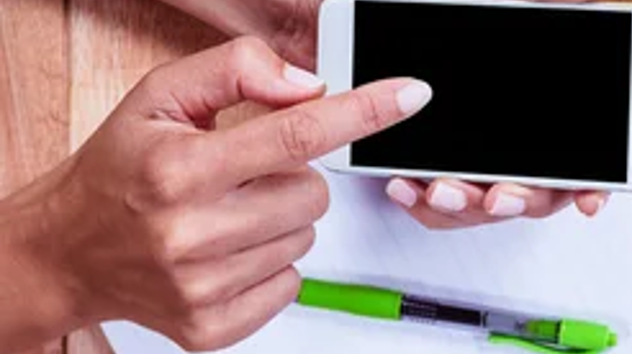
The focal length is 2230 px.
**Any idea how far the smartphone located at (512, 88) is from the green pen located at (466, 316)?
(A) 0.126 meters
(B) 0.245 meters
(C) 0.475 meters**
A

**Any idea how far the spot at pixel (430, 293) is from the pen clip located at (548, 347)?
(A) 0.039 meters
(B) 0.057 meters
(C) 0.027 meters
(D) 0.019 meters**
B

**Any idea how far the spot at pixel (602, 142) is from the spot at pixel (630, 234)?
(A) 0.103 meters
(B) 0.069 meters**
A

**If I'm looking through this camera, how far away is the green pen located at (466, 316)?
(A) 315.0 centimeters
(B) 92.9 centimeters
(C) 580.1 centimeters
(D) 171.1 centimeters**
B

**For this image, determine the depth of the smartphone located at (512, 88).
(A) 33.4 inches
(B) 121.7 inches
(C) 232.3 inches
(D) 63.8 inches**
A

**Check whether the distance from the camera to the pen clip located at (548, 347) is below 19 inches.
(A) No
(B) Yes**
A

